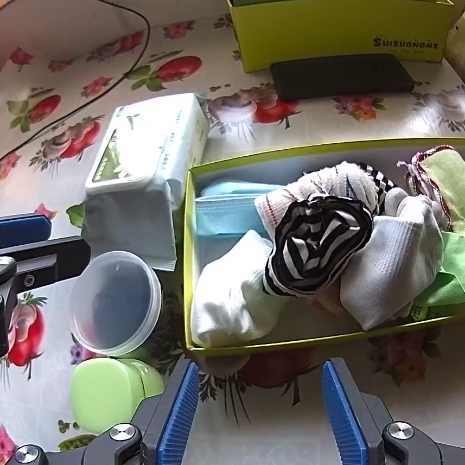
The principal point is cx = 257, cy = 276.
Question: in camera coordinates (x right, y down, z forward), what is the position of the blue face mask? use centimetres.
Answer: -2.3, -4.8, 24.7

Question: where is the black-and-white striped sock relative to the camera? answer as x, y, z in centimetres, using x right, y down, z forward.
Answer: 3.3, -2.2, 19.5

